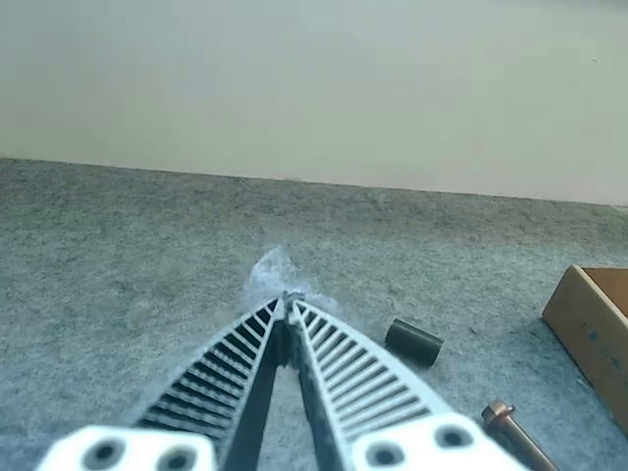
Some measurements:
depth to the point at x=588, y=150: 19 inches
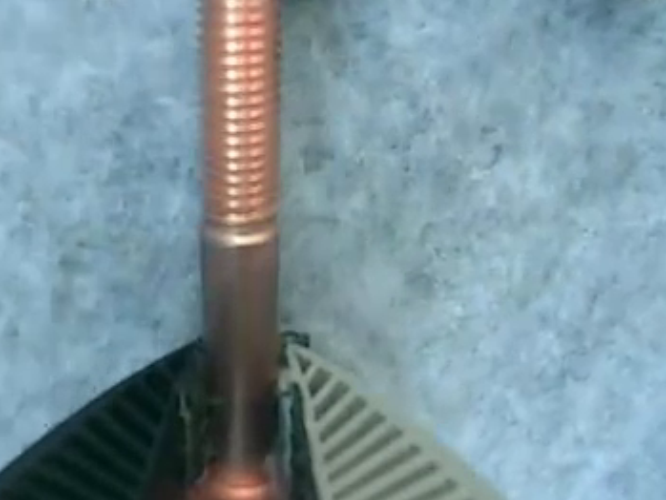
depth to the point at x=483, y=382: 6 inches
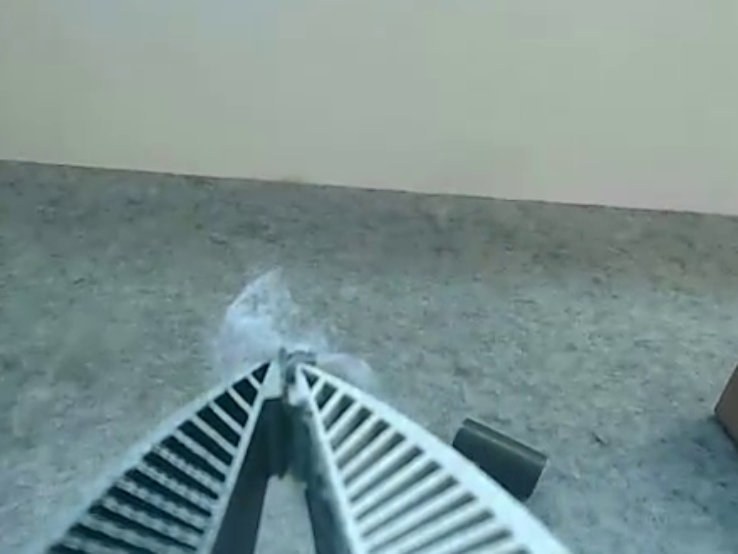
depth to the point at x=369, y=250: 17 inches
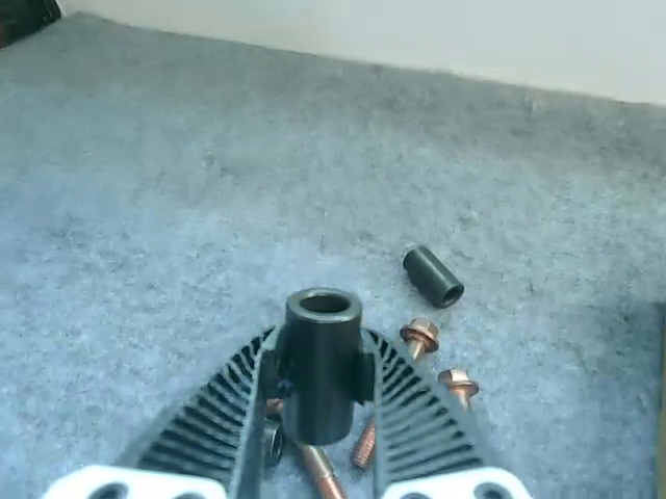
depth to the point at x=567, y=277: 10 inches
